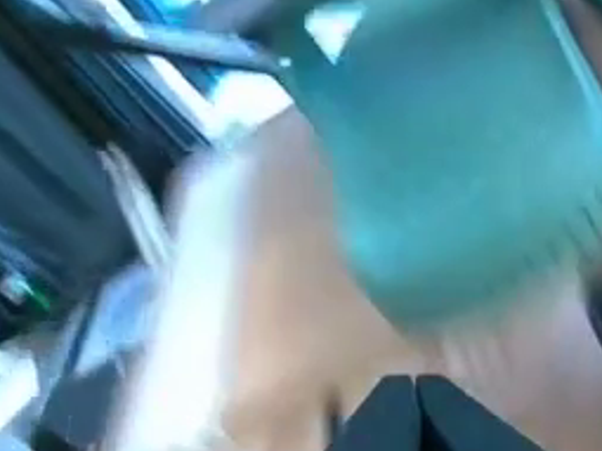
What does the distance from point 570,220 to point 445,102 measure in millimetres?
60

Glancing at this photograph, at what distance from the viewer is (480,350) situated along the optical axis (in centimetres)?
40.2

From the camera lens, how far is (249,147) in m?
0.39

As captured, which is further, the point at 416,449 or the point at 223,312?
the point at 223,312

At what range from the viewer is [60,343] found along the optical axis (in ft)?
2.48

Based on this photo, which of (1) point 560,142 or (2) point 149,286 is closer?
(1) point 560,142

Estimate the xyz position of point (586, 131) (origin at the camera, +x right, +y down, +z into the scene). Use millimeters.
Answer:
(70, -23, 186)

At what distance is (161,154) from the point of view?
2.390 feet

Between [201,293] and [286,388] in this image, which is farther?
[201,293]

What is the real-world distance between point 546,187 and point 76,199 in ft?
2.27

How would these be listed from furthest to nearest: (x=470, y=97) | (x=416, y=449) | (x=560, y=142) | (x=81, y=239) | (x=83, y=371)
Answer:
(x=81, y=239) → (x=83, y=371) → (x=470, y=97) → (x=560, y=142) → (x=416, y=449)

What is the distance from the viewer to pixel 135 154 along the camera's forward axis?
0.72m

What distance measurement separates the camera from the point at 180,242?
0.36m

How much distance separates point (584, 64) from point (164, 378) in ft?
0.58

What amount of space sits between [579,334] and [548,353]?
0.02 m

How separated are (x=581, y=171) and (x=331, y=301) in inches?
3.80

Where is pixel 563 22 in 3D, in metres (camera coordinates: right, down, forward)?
(0.077, -0.059, 0.225)

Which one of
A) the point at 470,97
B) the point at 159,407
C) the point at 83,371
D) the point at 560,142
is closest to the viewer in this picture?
the point at 560,142

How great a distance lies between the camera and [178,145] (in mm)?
737

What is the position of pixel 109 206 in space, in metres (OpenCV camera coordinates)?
(-0.195, -0.018, 0.804)

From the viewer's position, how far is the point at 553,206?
183mm

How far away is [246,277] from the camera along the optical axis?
0.29 m

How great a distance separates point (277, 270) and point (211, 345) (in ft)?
0.12
